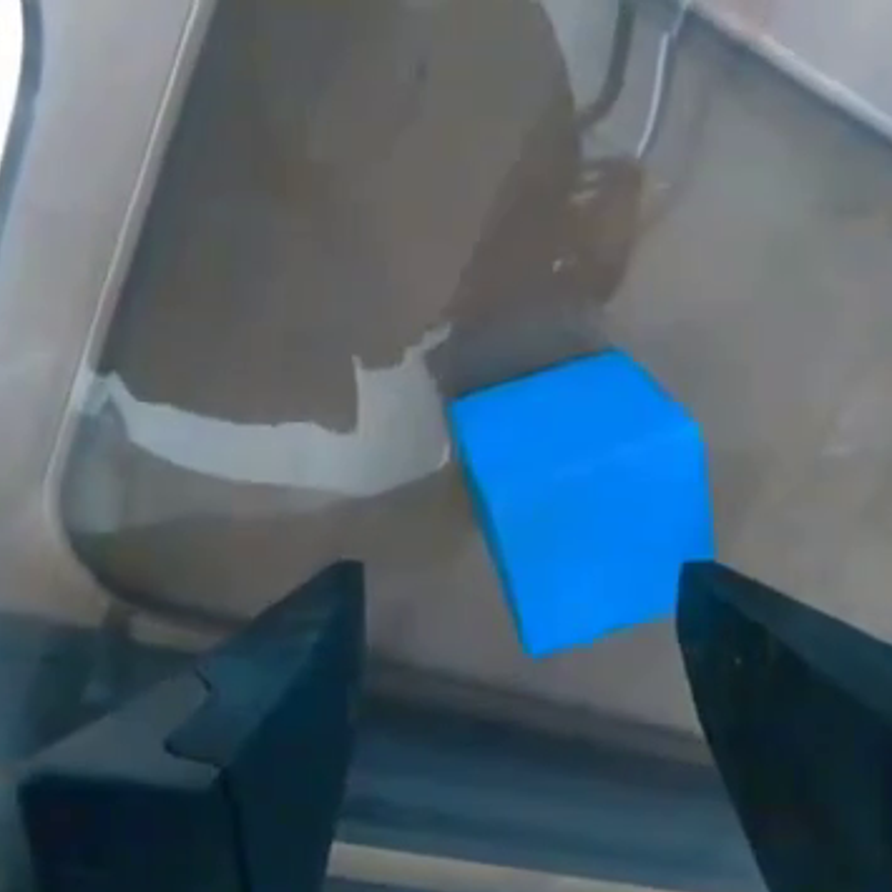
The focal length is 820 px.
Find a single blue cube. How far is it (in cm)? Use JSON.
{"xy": [584, 498], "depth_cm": 11.1}
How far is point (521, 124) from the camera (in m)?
0.117
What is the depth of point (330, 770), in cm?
9.2
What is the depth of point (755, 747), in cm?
8.4
